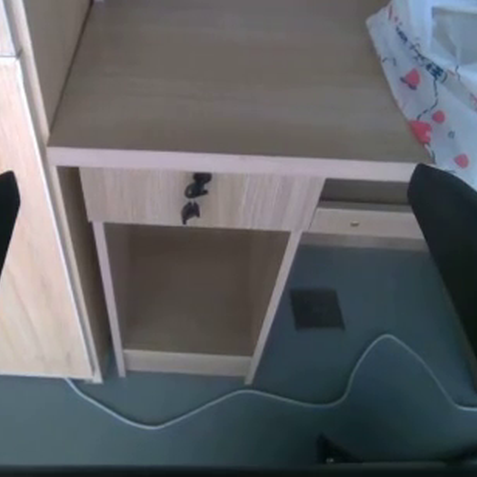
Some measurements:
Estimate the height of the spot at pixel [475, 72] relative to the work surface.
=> 4.1 inches
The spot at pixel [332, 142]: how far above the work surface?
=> 0.0 inches
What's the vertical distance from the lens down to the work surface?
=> 15.6 inches
